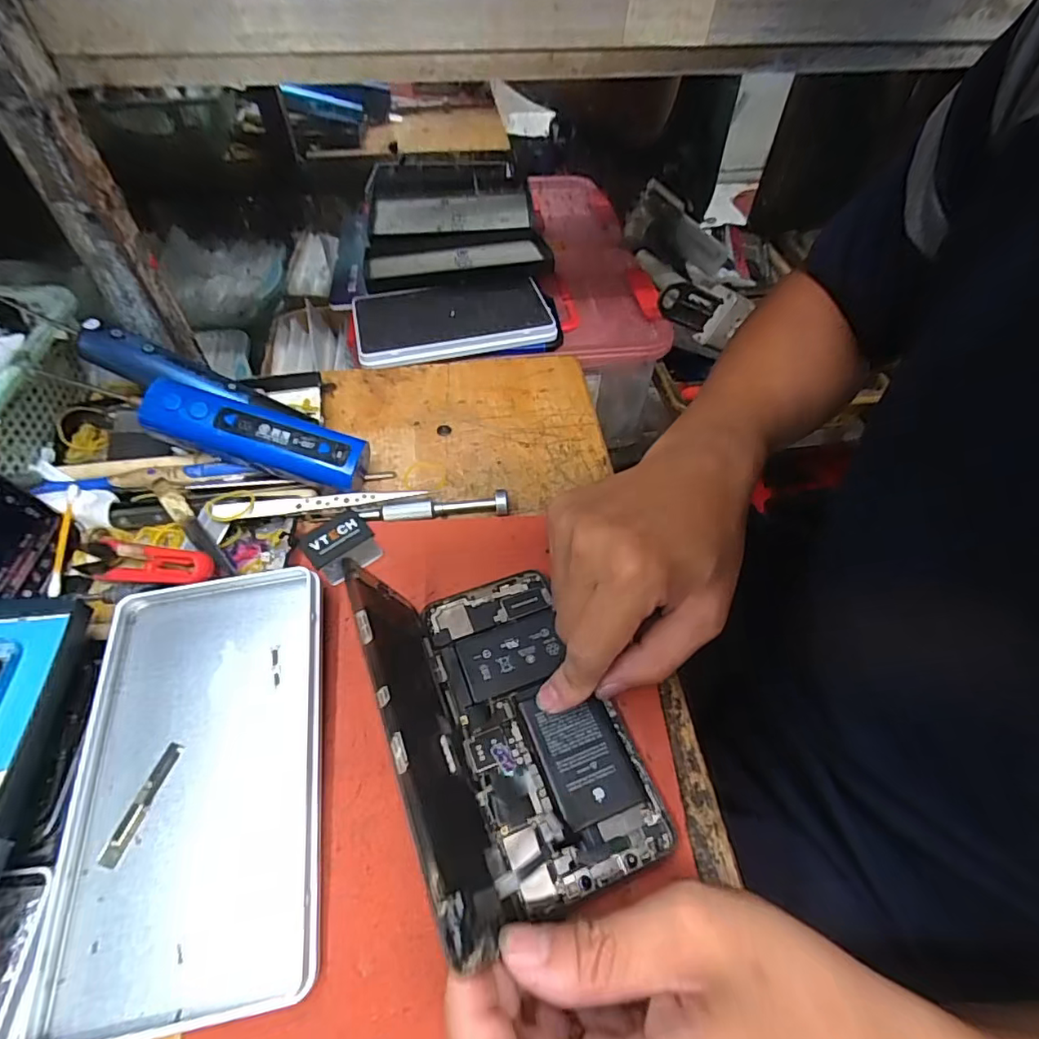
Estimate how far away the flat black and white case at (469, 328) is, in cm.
52.3
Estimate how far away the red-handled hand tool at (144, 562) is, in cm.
30.9
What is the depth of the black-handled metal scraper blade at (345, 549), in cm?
33.5
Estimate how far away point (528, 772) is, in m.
0.201
